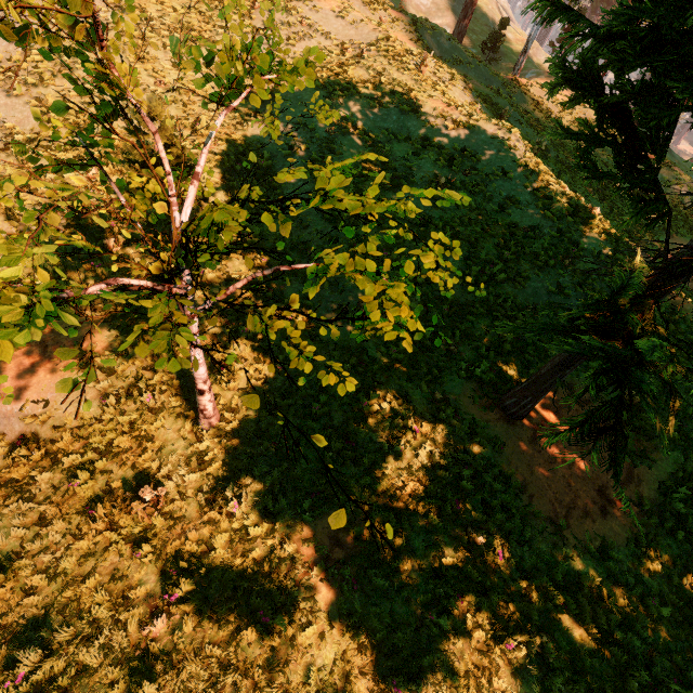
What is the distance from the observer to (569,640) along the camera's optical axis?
5.98 meters

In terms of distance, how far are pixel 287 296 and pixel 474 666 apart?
28.6ft

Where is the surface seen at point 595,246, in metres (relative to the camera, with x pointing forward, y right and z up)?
(11.57, 8.30, 3.34)

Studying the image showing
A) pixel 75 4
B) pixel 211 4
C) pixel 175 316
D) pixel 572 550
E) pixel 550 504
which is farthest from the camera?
pixel 211 4

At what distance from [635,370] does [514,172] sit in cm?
1245

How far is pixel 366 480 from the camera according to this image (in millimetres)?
6883

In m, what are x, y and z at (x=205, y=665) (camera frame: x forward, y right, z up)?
(5.12, -2.09, -4.71)

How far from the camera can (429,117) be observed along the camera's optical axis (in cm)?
1362

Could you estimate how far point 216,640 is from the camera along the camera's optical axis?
5.30 metres

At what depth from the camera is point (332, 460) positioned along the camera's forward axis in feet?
23.9

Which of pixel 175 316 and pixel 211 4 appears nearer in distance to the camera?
pixel 175 316

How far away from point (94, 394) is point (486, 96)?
79.0ft

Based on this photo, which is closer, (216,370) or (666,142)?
(666,142)

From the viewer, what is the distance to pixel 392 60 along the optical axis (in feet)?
49.2

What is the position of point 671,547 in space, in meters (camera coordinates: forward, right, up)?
(7.41, 6.95, -4.29)

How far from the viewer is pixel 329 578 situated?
5820 millimetres

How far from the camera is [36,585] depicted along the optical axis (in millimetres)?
5633

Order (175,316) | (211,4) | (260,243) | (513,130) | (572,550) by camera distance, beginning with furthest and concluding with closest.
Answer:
(211,4)
(513,130)
(260,243)
(572,550)
(175,316)

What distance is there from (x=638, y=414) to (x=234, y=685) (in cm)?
1071

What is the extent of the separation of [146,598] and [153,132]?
6709mm

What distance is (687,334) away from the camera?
35.4ft

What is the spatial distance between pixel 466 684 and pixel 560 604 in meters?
2.17

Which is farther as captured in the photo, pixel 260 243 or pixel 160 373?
pixel 260 243
